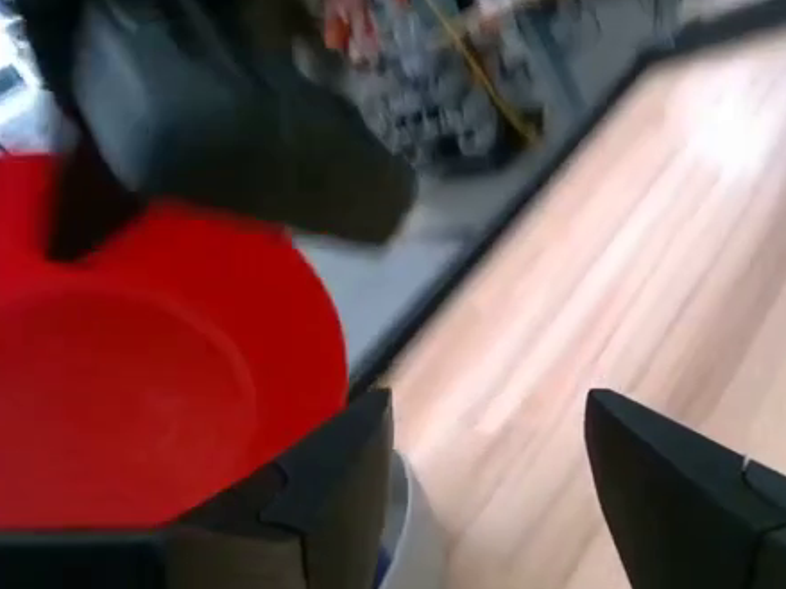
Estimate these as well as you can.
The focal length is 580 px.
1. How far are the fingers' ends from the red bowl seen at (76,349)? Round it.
Something like 0.14 m.
